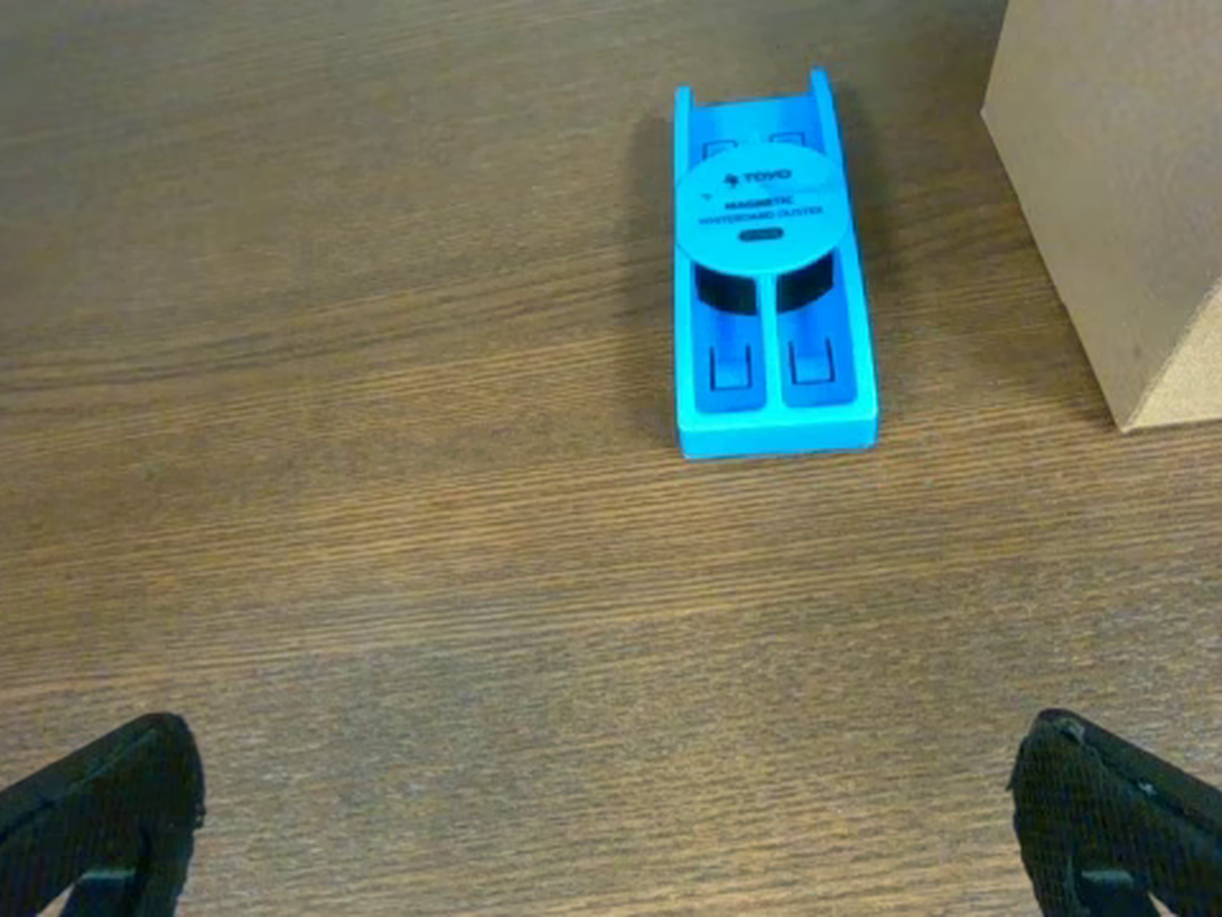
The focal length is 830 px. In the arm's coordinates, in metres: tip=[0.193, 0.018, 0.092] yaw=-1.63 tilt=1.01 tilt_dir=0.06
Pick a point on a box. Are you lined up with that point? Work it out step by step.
Box: at (1210, 123)
Spot straight below the gripper: (693, 852)
Error right in the picture: about 0.117 m
Error up in the picture: about 0.124 m
Picture right, in the arm's axes = (cos(yaw), sin(yaw)) = (cos(-1.63), sin(-1.63)) = (-0.059, -0.998)
Picture up, in the arm's axes = (-sin(yaw), cos(yaw)) = (0.998, -0.059)
Move = error right * picture right + error up * picture up = 0.117 * (-0.059, -0.998) + 0.124 * (0.998, -0.059) = (0.117, -0.124) m
Target = tip + move = (0.193, 0.018) + (0.117, -0.124) = (0.310, -0.106) m
Length of the move = sqrt(0.117^2 + (-0.124)^2) = 0.170 m
Lined up (within 0.02 m)? 0.170 >= 0.02, so no
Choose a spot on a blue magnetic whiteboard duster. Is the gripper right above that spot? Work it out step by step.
Blue magnetic whiteboard duster: at (775, 345)
Spot straight below the gripper: (693, 852)
Error right in the picture: about 0.029 m
Error up in the picture: about 0.122 m
Picture right, in the arm's axes = (cos(yaw), sin(yaw)) = (cos(-1.63), sin(-1.63)) = (-0.059, -0.998)
Picture up, in the arm's axes = (-sin(yaw), cos(yaw)) = (0.998, -0.059)
Move = error right * picture right + error up * picture up = 0.029 * (-0.059, -0.998) + 0.122 * (0.998, -0.059) = (0.120, -0.036) m
Target = tip + move = (0.193, 0.018) + (0.120, -0.036) = (0.313, -0.018) m
Length of the move = sqrt(0.120^2 + (-0.036)^2) = 0.125 m
Lined up (within 0.02 m)? 0.125 >= 0.02, so no
